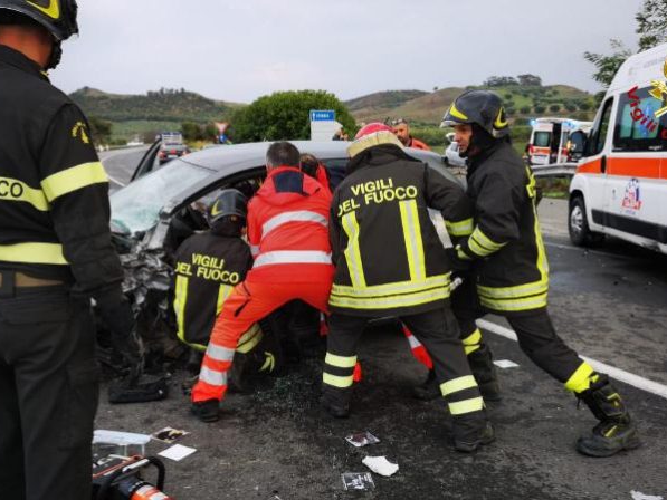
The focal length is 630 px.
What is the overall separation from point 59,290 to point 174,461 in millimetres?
1514

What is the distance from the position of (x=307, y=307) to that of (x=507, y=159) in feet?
6.14

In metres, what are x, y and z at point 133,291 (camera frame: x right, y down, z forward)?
(-1.29, 0.27, 4.12)

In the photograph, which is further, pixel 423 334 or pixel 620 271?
pixel 620 271

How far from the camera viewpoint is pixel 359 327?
360 centimetres

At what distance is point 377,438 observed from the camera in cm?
346

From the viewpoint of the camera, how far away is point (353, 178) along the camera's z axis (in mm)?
3481

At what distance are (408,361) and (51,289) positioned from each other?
3.06 metres

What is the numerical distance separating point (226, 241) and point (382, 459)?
1.71m

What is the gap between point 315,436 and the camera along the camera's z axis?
11.5 ft

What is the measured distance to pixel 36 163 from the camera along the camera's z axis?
1960 mm

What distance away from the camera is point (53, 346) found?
2.01 metres

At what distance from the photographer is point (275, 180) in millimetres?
3877

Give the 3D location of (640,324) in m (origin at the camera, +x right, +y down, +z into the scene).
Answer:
(2.68, 0.65, 5.50)

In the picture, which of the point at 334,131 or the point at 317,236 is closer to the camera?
the point at 317,236

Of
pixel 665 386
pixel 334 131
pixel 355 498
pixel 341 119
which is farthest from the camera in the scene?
pixel 341 119

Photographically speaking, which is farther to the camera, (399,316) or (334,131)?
(334,131)

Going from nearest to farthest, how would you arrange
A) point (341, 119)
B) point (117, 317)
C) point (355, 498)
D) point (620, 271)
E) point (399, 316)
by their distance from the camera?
point (117, 317) → point (355, 498) → point (399, 316) → point (620, 271) → point (341, 119)

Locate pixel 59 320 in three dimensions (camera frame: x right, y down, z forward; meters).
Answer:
(-0.87, 0.23, 2.03)

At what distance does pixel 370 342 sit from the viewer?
504 cm

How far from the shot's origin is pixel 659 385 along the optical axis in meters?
4.09

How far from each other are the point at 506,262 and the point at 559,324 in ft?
8.19

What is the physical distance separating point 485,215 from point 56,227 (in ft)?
6.74
